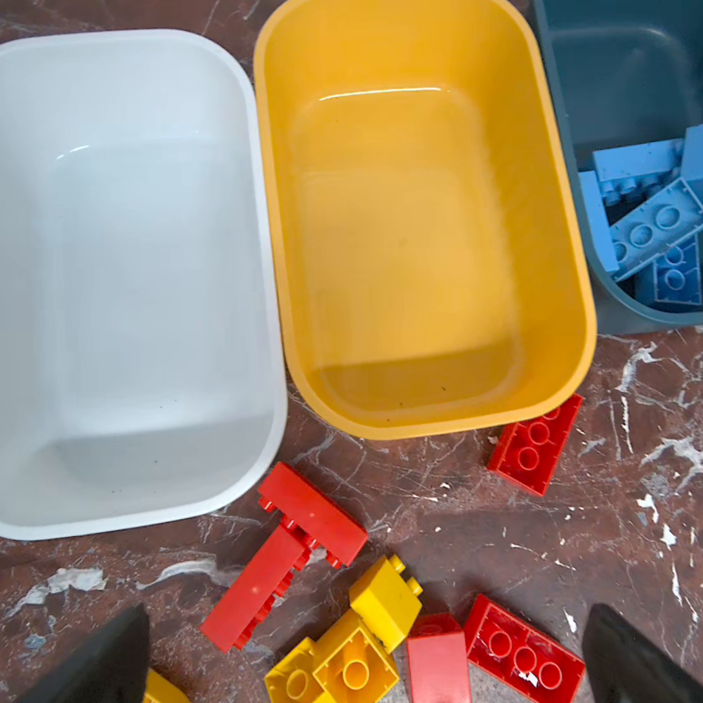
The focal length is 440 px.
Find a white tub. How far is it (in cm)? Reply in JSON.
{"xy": [97, 268], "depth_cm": 28.0}
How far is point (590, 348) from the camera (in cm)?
22.6
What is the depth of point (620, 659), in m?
0.081
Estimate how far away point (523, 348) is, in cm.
28.2
